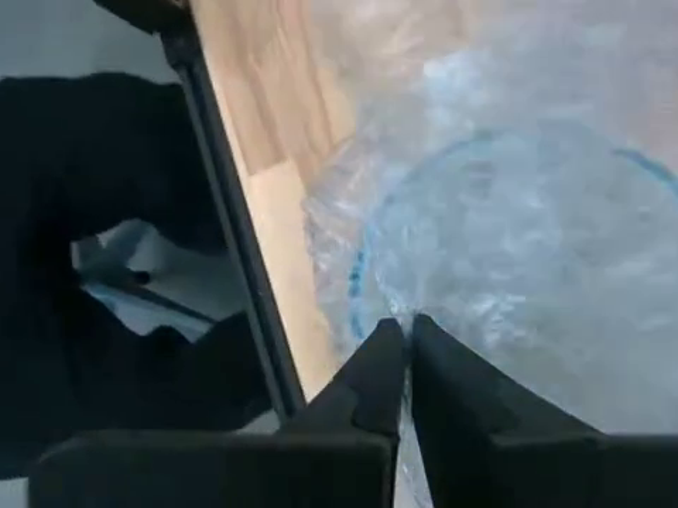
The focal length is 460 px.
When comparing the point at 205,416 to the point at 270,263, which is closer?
the point at 270,263

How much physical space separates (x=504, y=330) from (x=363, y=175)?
0.319 ft

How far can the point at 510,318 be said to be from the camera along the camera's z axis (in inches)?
7.54

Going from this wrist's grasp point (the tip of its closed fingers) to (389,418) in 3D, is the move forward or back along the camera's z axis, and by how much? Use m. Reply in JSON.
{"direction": "back", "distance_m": 0.048}

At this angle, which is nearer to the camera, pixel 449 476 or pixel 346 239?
pixel 449 476

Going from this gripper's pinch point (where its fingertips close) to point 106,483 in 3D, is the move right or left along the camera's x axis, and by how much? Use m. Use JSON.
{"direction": "left", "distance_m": 0.033}

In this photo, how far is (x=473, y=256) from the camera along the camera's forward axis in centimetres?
19.6

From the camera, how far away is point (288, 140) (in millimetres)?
249

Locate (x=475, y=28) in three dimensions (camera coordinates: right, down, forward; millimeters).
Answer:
(60, -100, 200)

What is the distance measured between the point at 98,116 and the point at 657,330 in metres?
0.573

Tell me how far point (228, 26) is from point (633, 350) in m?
0.262

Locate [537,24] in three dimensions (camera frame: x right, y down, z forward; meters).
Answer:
(0.081, -0.094, 0.184)

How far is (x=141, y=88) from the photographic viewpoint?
58.0 cm

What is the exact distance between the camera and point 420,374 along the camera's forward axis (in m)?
0.086

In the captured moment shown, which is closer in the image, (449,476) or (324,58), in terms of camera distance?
(449,476)

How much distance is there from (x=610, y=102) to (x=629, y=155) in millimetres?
22

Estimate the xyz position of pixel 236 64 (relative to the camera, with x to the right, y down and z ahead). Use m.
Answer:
(-0.058, -0.107, 0.261)

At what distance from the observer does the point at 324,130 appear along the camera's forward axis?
0.240m

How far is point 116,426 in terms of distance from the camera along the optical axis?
0.491 m

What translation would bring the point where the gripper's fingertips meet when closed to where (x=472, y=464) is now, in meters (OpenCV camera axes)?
(0.004, 0.010, -0.047)

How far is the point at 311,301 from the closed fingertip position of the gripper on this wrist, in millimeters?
135

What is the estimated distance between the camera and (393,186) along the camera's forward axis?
214mm

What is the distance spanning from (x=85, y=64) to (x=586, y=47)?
148.5 centimetres

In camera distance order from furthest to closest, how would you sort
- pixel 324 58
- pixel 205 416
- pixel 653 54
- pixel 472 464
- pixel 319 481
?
pixel 205 416
pixel 324 58
pixel 653 54
pixel 472 464
pixel 319 481

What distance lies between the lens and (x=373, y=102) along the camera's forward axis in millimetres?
226

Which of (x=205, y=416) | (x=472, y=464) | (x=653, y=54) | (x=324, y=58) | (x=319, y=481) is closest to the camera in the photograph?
(x=319, y=481)

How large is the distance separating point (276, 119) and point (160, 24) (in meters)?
0.090
